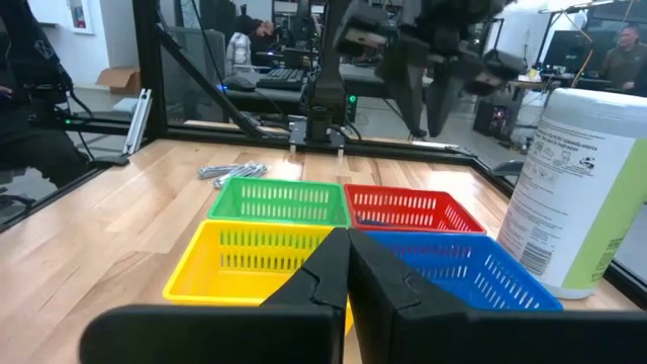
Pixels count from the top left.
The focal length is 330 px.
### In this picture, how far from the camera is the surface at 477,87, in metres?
0.334 metres

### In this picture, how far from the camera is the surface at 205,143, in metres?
0.740 metres

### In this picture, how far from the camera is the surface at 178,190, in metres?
0.512 metres

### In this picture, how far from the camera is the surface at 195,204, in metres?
0.476 metres

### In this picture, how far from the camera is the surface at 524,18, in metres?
3.993 metres

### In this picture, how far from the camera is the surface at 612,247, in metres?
0.332 metres

